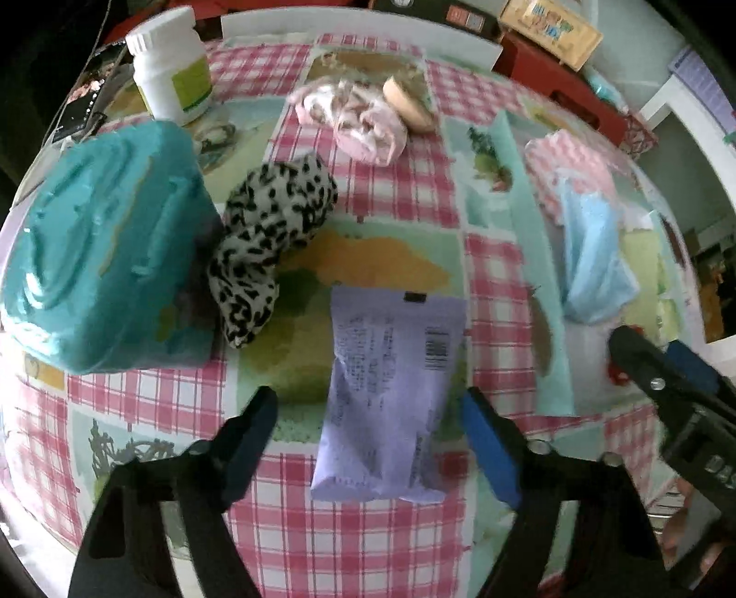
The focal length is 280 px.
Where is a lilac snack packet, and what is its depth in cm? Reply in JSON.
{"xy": [397, 341], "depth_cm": 11.4}
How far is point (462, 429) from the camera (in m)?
0.130
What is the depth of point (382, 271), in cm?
14.3
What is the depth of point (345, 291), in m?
0.123
